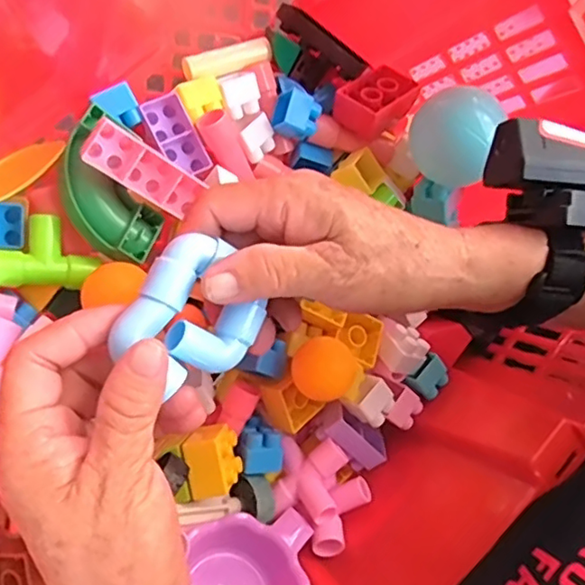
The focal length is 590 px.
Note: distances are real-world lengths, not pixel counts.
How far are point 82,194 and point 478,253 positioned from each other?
0.676 feet

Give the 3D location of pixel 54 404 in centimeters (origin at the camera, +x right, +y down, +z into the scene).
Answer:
(-8.9, 4.2, 22.5)

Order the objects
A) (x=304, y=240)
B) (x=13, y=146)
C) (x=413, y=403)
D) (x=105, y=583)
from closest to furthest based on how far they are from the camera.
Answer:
(x=105, y=583) → (x=304, y=240) → (x=13, y=146) → (x=413, y=403)

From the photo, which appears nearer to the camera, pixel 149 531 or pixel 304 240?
pixel 149 531

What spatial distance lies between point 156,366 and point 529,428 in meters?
0.21

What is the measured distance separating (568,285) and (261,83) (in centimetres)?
22.1

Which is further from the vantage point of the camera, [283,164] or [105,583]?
[283,164]

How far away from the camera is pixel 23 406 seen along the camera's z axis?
0.22 m

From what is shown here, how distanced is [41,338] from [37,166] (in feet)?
0.42

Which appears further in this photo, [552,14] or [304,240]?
[552,14]

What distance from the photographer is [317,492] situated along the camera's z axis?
0.35m

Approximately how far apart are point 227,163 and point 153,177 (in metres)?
0.05

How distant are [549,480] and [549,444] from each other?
1.8 centimetres

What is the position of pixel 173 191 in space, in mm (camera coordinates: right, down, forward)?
(-67, -57, 338)

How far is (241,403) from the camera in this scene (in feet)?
1.15

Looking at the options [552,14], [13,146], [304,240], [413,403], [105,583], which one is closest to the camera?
[105,583]

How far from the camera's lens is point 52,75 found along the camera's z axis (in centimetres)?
32.7

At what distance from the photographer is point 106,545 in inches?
7.95

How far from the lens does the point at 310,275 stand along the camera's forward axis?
24.1cm

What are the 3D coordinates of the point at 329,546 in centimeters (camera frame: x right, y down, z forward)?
(2.1, 14.7, 34.2)

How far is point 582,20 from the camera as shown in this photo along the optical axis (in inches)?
11.64

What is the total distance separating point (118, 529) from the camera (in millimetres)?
204

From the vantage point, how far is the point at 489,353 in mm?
397
